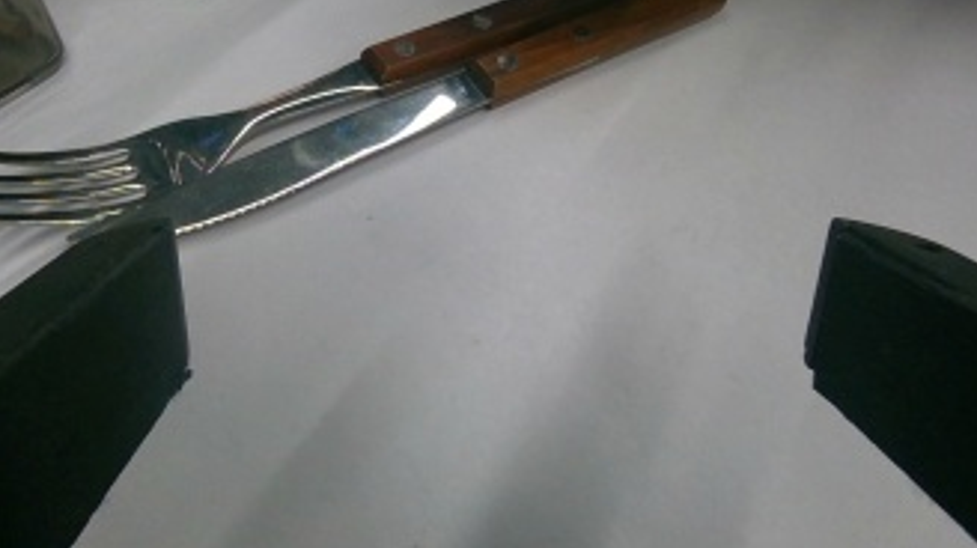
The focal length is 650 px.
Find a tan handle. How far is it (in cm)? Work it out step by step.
Pixel: (683, 1)
Opposite edges: (592, 13), (610, 57)
Size in the image = √((610 − 592)² + (57 − 13)²) = 48 px
Real size ≈ 1.5 cm
Distance from the camera = focal length × real size ÷ size in the image = 650 × 1.5 ÷ 48 = 20.3 cm
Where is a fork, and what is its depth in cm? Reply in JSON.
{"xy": [69, 189], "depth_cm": 15.3}
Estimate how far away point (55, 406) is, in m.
0.06
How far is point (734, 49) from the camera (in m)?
0.21
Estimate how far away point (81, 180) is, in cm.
15.5
